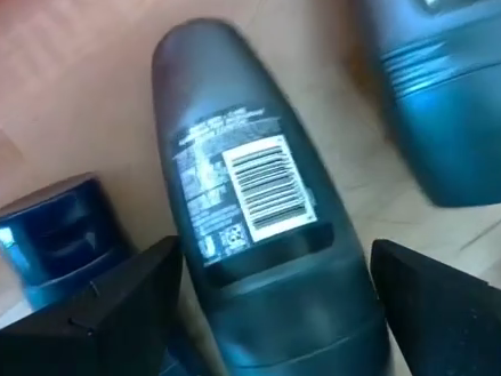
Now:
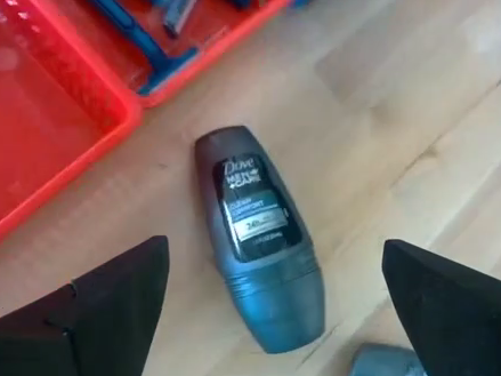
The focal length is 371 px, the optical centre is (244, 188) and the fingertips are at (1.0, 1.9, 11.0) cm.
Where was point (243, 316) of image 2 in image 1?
[401, 137]
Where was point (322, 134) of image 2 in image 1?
out of view
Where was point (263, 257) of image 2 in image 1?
[482, 0]
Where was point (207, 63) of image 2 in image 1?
out of view
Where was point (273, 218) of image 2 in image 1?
out of view
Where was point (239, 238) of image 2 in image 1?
out of view
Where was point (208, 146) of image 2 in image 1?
out of view
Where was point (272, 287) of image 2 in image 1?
[493, 63]
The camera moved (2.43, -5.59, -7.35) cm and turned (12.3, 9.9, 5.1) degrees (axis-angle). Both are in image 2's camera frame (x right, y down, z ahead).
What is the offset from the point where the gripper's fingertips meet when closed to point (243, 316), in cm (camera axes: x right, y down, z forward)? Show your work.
Match in image 1: (401, 137)
Lens distortion: small
Without the rotation = (401, 137) rotated by (-12.3, -9.9, -5.1) degrees = (327, 208)
Disparity in y = 208 − 316 = -108 px
Pixels from centre = 208 − 188 = 20 px
Depth = (focal length × move down − pixels from centre × move ahead) ÷ disparity = (371 × (-5.59) − 20 × (-7.35)) ÷ (-108) = (-2073.89 − (-147)) ÷ (-108) = -1926.89 ÷ (-108) = 17.8 cm
Right of the camera = (x − centre x) × depth ÷ focal length = (243 − 244) × 17.8 ÷ 371 = 0.0 cm
Down from the camera = (y − centre y) × depth ÷ focal length = (316 − 188) × 17.8 ÷ 371 = 6.1 cm
Offset = (right, down, depth) − fingertips = (0.0, 6.1, 17.8) − (1.0, 1.9, 11.0) = (-1.0, 4.2, 6.8) cm
Is that point where the fingertips would close? no
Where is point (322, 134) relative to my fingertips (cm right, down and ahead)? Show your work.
Match in image 1: out of view, so can't triangulate
Depth by eye ≈ 22.1 cm
Right of the camera = (x − centre x) × depth ÷ focal length = (322 − 244) × 22.1 ÷ 371 = 4.6 cm
Down from the camera = (y − centre y) × depth ÷ focal length = (134 − 188) × 22.1 ÷ 371 = -3.2 cm
Offset = (right, down, depth) − fingertips = (4.6, -3.2, 22.1) − (1.0, 1.9, 11.0) = (3.6, -5.1, 11.1) cm
Is that point where the fingertips would close? no
